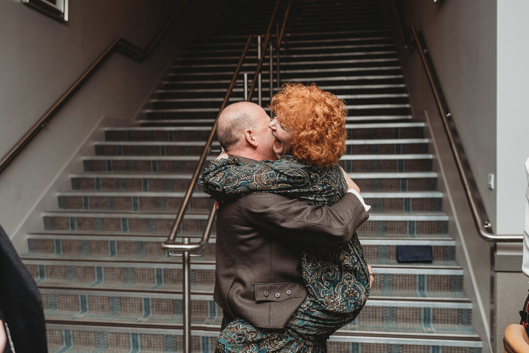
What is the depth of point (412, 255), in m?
3.277
